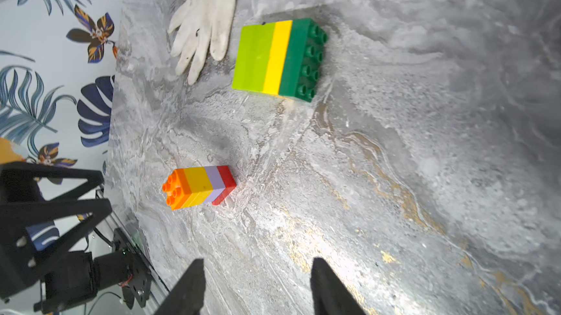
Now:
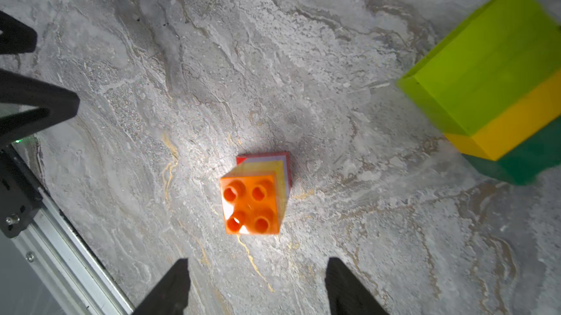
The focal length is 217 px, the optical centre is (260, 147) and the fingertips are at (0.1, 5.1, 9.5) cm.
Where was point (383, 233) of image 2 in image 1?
[289, 179]
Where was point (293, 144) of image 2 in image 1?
[228, 159]
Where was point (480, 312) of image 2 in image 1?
[384, 199]
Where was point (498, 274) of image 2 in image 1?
[370, 158]
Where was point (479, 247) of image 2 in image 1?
[344, 148]
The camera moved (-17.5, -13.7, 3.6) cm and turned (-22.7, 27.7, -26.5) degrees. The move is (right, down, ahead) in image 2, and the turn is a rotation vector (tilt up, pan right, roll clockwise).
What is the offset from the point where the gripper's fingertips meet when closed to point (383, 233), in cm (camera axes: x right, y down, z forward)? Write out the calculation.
In image 1: (289, 179)
Lens distortion: small
Corrected for the turn = (289, 179) rotated by (22.7, -27.7, 26.5) degrees = (185, 77)
Shift in x = 185 - 383 = -198 px
Pixels from centre = 185 - 260 = -75 px
Depth = (focal length × move right - pixels from centre × move ahead) / shift = (217 × (-17.5) - (-75) × 3.6) / (-198) = (-3797.5 - (-270)) / (-198) = -3527.5 / (-198) = 17.8 cm
Right of the camera ≈ 10.1 cm
Down from the camera ≈ 6.5 cm
Offset = (right, down, depth) - fingertips = (10.1, 6.5, 17.8) - (0.1, 5.1, 9.5) = (10.0, 1.4, 8.3) cm
Would closing now pinch that exact spot? no
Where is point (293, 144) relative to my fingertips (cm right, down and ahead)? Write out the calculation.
In image 1: (228, 159)
Lens distortion: small
Corrected for the turn = (228, 159) rotated by (22.7, -27.7, 26.5) degrees = (117, 12)
Shift in x = 117 - 293 = -176 px
Pixels from centre = 117 - 260 = -143 px
Depth = (focal length × move right - pixels from centre × move ahead) / shift = (217 × (-17.5) - (-143) × 3.6) / (-176) = (-3797.5 - (-514.8)) / (-176) = -3282.7 / (-176) = 18.7 cm
Right of the camera = (x - centre x) × depth / focal length = (293 - 260) × 18.7 / 217 = 2.8 cm
Down from the camera = (y - centre y) × depth / focal length = (144 - 147) × 18.7 / 217 = -0.3 cm
Offset = (right, down, depth) - fingertips = (2.8, -0.3, 18.7) - (0.1, 5.1, 9.5) = (2.7, -5.4, 9.2) cm
Would closing now pinch that exact spot? no
